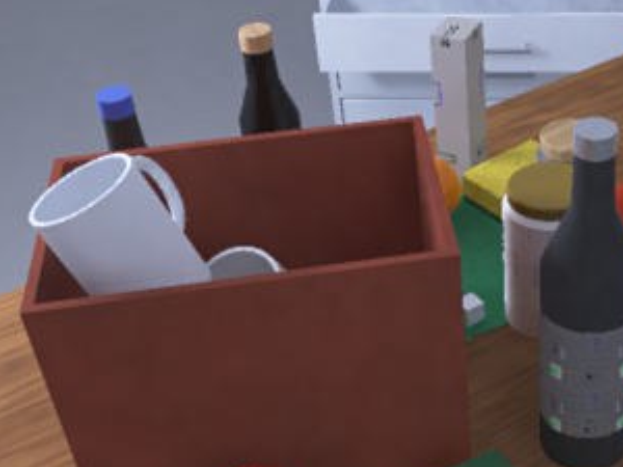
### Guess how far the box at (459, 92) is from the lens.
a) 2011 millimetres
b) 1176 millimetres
b

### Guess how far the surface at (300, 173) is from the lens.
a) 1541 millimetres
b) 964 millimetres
b

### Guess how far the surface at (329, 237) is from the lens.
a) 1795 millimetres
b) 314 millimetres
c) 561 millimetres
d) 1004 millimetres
d

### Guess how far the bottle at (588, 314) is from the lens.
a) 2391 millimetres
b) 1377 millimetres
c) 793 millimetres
c

